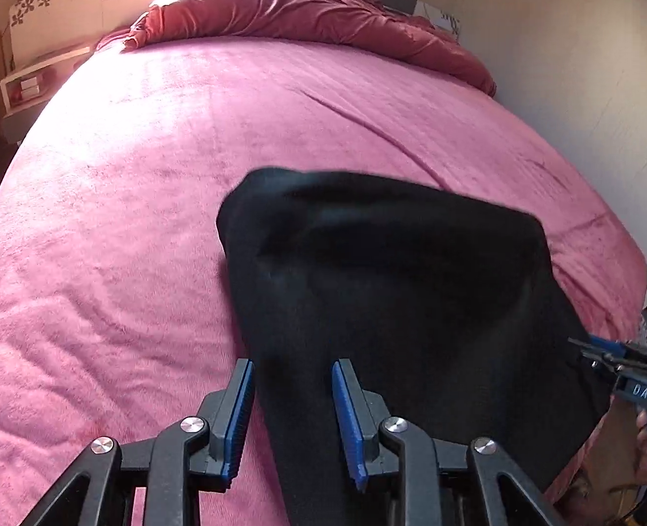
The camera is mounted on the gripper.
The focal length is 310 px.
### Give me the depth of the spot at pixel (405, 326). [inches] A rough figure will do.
The spot at pixel (405, 326) sits about 6 inches away.

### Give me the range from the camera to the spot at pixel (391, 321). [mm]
Roughly 161 millimetres from the viewpoint.

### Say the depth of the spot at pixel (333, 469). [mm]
The spot at pixel (333, 469) sits about 112 millimetres away.

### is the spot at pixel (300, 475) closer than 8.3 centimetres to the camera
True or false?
false

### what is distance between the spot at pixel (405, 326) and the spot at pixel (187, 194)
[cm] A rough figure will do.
Estimated: 20 centimetres.

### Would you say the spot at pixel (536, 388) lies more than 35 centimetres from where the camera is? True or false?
false

